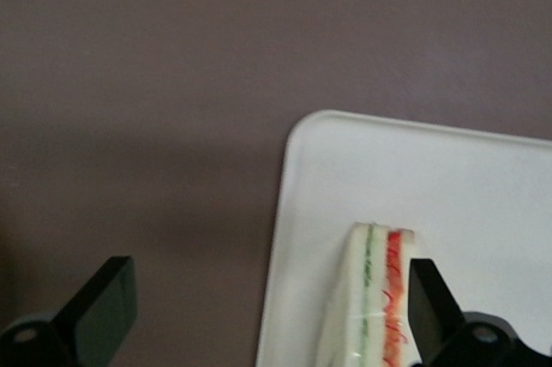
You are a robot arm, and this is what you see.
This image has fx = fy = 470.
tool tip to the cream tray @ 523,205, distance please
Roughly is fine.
Estimated at 28 cm.
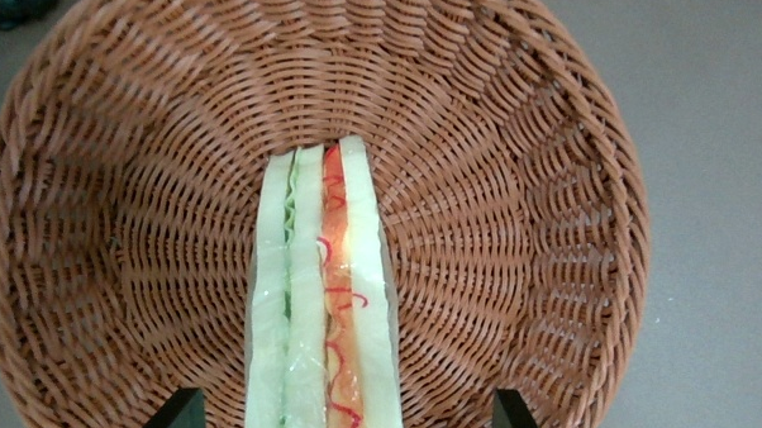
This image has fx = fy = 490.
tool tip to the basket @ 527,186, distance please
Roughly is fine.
Estimated at 15 cm.
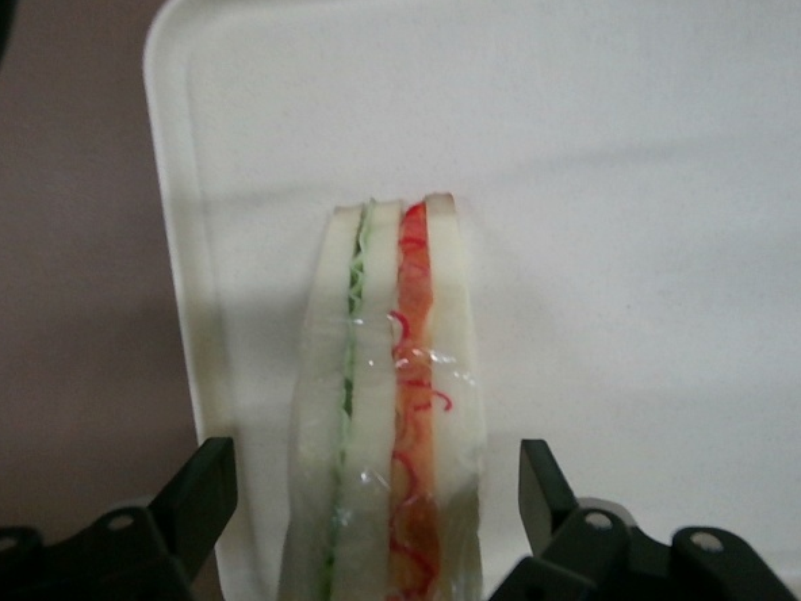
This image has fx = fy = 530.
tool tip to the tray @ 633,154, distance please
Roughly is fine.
Estimated at 15 cm.
